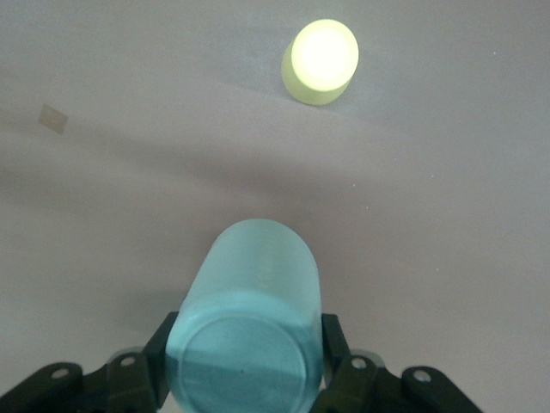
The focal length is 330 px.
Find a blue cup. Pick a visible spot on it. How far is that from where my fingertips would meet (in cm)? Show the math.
Where the fingertips would meet: pixel (255, 329), depth: about 16.4 cm
Blue cup: pixel (245, 343), depth: about 11.4 cm
Ahead = object depth - fingertip depth = 11.4 - 16.4 = -5.0 cm
Right of the fingertips: about 0.0 cm
Down from the fingertips: about -1.3 cm
Total distance = sqrt(ahead^2 + right^2 + down^2) = sqrt((-5.0)^2 + 0.0^2 + (-1.3)^2) = 5.2 cm
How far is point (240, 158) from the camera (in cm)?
38.4
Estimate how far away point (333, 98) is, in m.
0.348
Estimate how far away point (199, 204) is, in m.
0.400
